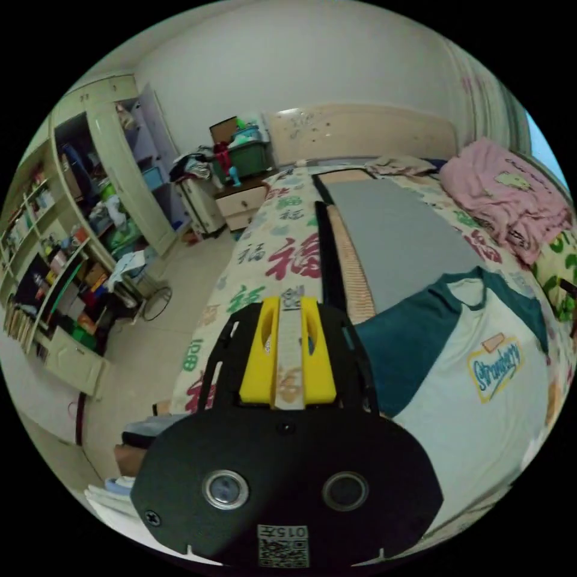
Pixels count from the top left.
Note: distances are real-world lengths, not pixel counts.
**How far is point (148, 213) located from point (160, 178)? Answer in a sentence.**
That's roughly 0.71 m.

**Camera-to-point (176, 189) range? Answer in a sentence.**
I'd estimate 1.82 m.

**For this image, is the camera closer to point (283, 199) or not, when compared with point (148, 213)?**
yes

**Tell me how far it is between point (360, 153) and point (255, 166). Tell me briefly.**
Somewhere around 1.38 m.

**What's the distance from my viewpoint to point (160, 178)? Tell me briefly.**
Roughly 1.90 m from the viewpoint.

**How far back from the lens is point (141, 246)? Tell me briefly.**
1.86 m, roughly.

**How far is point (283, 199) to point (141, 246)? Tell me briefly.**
Roughly 2.27 m in a straight line.

